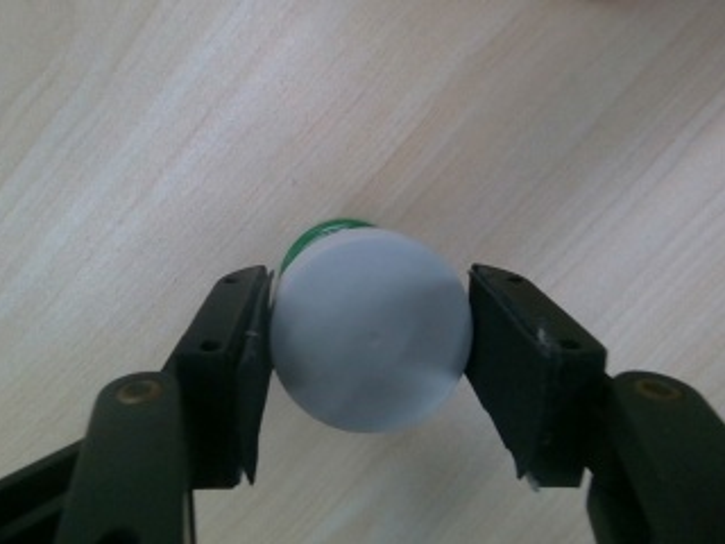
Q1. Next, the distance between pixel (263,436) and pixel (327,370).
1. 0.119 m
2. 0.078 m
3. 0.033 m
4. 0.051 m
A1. 2.

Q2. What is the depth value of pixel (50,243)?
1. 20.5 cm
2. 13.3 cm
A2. 2.

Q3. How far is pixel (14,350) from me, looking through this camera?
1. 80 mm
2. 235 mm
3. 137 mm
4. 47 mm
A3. 3.

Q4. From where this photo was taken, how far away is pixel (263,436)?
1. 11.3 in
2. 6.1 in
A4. 2.

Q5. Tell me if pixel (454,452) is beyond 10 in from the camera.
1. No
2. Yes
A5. 1.

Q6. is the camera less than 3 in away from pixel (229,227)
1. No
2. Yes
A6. 1.

